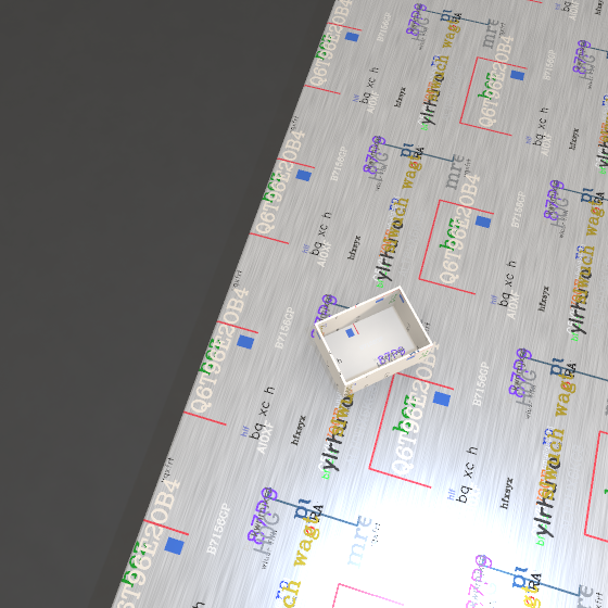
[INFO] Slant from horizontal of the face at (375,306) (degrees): 90 deg
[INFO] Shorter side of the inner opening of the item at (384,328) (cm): 6.1 cm
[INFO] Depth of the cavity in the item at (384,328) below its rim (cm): 4.7 cm
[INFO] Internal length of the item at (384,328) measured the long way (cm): 8.6 cm
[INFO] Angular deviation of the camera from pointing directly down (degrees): 21 deg
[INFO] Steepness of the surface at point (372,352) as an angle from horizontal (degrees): 0 deg
